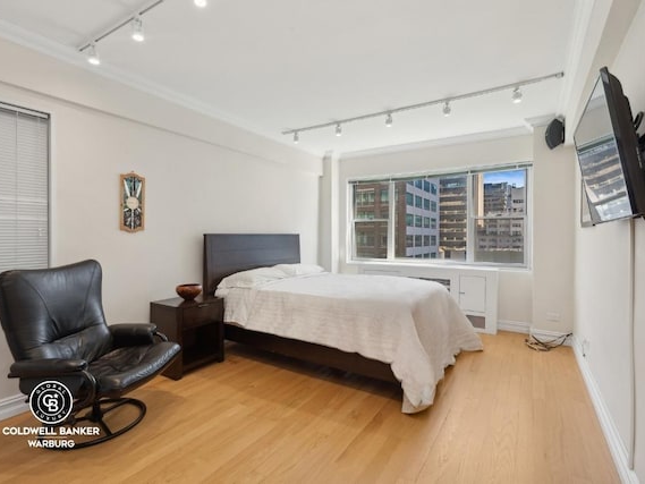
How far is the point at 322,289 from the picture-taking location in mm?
3307

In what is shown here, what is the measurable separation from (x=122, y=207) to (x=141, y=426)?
72.9 inches

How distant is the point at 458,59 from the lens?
8.68ft

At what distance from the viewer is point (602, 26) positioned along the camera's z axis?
181cm

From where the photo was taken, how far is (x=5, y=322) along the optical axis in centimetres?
208

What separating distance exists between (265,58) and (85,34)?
128cm

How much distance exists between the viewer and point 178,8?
2.14 meters

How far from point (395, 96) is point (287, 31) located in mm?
1421

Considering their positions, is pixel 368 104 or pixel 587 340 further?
pixel 368 104

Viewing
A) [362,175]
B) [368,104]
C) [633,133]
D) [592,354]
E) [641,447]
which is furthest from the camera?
[362,175]

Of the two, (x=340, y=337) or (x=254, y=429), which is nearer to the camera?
(x=254, y=429)

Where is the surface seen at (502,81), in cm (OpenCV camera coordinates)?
(163, -145, 299)

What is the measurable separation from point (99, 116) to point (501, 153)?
4625 millimetres

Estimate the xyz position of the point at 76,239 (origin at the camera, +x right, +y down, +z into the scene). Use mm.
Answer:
(-2016, -19, 2788)

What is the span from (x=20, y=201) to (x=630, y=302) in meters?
3.97

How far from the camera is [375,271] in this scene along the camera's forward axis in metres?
5.32

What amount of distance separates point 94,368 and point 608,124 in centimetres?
326

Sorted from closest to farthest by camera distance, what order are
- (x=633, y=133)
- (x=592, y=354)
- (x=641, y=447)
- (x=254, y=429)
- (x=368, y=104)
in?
(x=633, y=133) → (x=641, y=447) → (x=254, y=429) → (x=592, y=354) → (x=368, y=104)

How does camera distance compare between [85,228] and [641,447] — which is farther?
[85,228]

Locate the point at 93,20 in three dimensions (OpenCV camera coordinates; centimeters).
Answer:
(-155, -150, 230)

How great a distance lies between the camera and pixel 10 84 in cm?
242

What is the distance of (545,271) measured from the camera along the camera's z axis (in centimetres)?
392

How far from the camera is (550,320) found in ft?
12.8
